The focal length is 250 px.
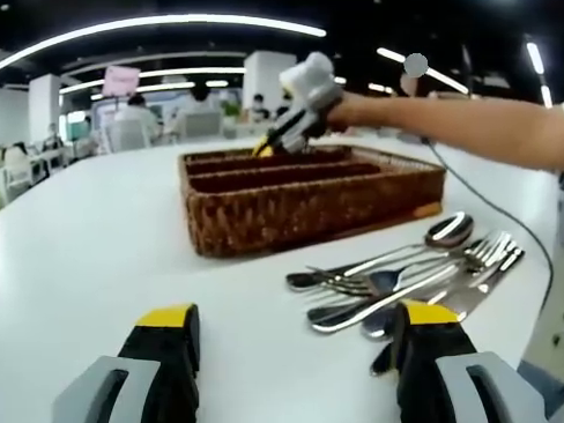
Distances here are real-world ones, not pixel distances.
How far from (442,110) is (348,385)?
0.297 meters

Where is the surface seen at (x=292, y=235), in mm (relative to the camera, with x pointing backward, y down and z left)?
(-206, 20, -9)

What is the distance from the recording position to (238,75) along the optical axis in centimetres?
403.1

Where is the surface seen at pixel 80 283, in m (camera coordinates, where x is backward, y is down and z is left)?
(-0.136, 0.057, 0.156)

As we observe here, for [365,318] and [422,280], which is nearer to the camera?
[365,318]

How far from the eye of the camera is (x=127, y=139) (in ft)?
5.667

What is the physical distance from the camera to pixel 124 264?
0.556 ft

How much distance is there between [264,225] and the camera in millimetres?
192

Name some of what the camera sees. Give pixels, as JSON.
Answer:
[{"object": "white table", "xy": [66, 265]}]

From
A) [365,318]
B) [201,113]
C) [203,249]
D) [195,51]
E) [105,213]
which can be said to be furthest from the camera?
[195,51]

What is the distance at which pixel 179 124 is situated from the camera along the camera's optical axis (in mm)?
2168

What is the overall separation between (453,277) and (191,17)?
384.7 centimetres

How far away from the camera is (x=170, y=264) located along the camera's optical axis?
6.96 inches

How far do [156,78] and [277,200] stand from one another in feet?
15.623

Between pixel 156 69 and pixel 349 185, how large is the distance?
4790 mm

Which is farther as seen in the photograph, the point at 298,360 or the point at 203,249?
the point at 203,249

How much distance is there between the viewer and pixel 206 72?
12.627 ft

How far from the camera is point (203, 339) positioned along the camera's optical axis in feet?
0.370
